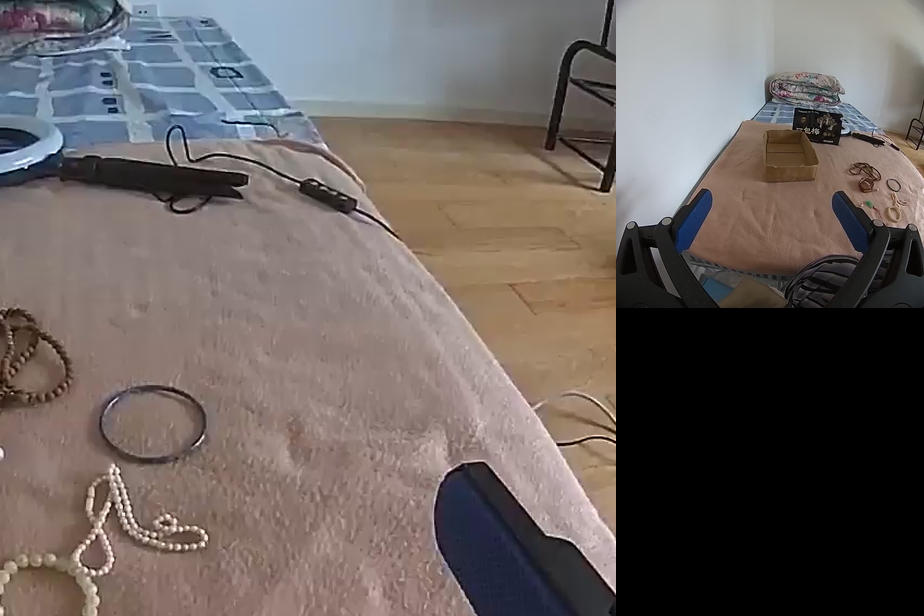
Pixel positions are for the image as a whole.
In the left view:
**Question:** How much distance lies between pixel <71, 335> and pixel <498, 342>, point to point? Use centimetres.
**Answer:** The distance is about 85.2 centimetres.

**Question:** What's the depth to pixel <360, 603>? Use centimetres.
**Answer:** Roughly 34.2 centimetres.

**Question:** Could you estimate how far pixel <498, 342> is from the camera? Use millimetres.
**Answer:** That's 1162 millimetres.

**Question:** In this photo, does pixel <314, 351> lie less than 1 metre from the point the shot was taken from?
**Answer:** yep

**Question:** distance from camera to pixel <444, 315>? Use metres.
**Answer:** Roughly 0.598 metres.

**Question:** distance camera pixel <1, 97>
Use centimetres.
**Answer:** It's 99.5 centimetres away.

